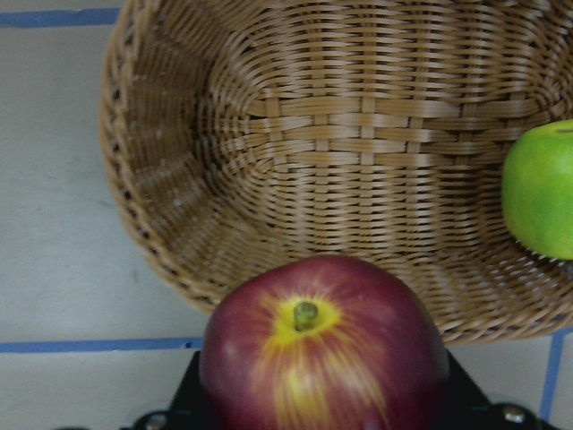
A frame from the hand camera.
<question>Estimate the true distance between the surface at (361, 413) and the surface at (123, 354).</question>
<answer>0.273 m</answer>
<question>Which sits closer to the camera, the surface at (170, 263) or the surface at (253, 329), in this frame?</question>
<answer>the surface at (253, 329)</answer>
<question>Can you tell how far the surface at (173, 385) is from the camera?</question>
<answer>0.335 m</answer>
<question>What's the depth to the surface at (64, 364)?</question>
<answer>0.328 m</answer>
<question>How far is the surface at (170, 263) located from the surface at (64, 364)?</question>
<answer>0.174 m</answer>
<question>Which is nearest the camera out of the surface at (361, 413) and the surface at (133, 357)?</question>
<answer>the surface at (361, 413)</answer>
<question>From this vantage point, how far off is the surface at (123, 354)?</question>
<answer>0.327 m</answer>
